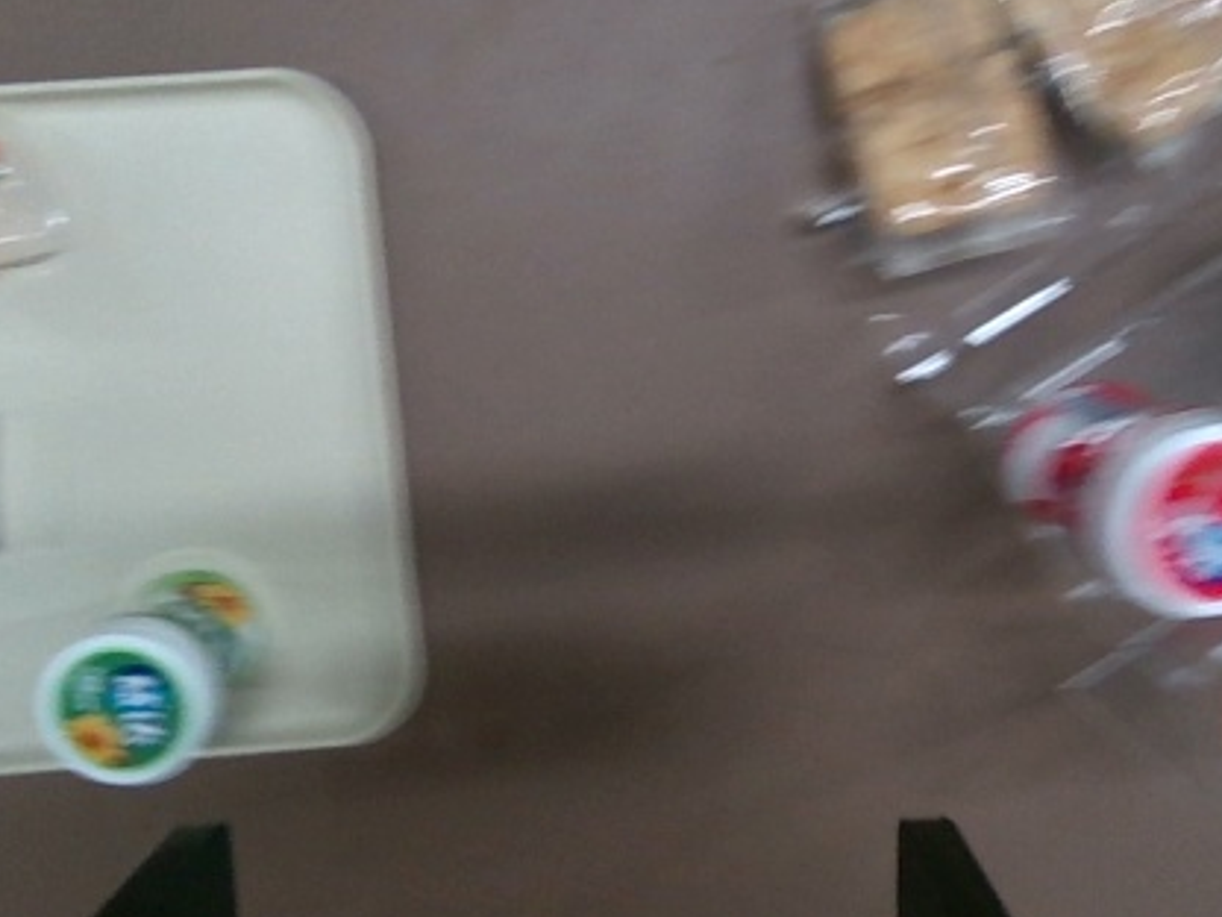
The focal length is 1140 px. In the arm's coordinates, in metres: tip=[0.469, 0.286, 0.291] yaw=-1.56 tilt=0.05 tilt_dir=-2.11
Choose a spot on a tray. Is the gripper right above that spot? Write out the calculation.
Tray: at (257, 354)
Where the gripper would land: (594, 457)
Gap right in the picture ≈ -0.130 m
Gap up in the picture ≈ 0.045 m
Picture right, in the arm's axes = (cos(yaw), sin(yaw)) = (cos(-1.56), sin(-1.56)) = (0.011, -1.000)
Picture up, in the arm's axes = (-sin(yaw), cos(yaw)) = (1.000, 0.011)
Move = gap right × picture right + gap up × picture up = -0.130 × (0.011, -1.000) + 0.045 × (1.000, 0.011) = (0.044, 0.130) m
New position = tip + move = (0.469, 0.286) + (0.044, 0.130) = (0.513, 0.416) m
Distance to move = √(0.044² + 0.130²) = 0.137 m
Lined up (within 0.02 m)? 0.137 ≥ 0.02, so no
